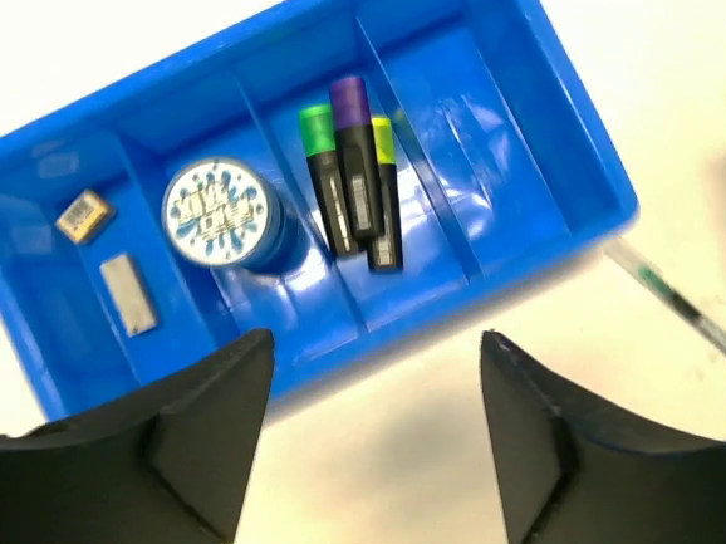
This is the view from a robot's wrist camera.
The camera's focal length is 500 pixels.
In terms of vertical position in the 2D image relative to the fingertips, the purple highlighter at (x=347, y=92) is further up.
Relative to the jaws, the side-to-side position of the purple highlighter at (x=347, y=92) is 26 millimeters to the left.
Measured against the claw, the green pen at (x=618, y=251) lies right.
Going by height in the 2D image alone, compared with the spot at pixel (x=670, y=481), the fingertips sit higher.
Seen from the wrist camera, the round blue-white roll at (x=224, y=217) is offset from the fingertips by 91 millimeters to the left.
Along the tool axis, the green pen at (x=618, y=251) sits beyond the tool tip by 163 millimeters.
